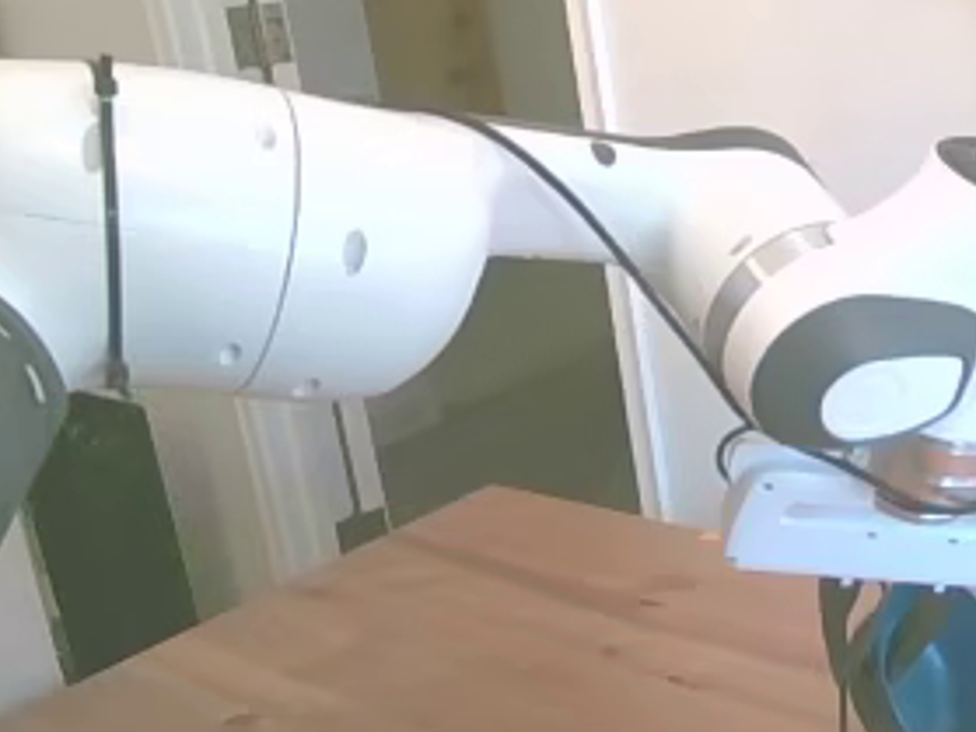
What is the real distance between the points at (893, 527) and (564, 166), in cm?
26.7
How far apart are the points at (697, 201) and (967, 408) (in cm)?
16.0
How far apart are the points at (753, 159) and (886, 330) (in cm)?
12.5
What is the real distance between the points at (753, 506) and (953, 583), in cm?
12.4
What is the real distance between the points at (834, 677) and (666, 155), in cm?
33.7
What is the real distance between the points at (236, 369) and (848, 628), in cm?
43.3
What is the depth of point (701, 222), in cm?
63.5
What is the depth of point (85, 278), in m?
0.412
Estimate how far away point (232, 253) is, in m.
0.429
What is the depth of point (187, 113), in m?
0.433
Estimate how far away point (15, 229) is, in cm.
40.2
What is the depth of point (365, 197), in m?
0.456
